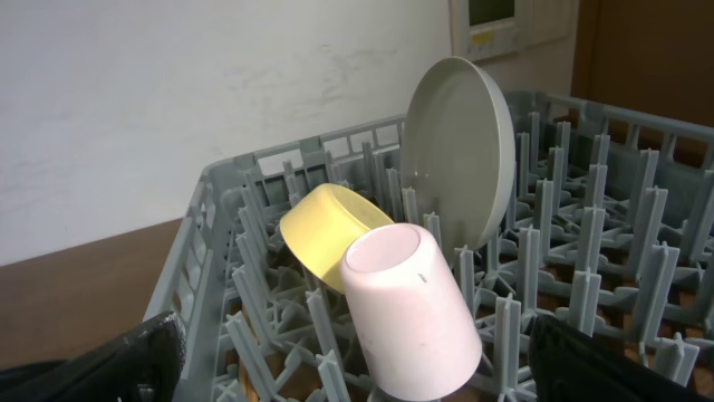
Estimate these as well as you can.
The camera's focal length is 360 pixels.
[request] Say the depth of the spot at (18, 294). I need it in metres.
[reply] 0.496 m
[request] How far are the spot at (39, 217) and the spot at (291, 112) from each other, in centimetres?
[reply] 42.8 cm
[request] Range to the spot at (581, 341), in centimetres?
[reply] 7.6 cm
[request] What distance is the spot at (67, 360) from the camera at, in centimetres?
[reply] 34.8 cm
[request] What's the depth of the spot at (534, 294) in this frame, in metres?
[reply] 0.290 m
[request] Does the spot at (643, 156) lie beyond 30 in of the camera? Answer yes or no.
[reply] No
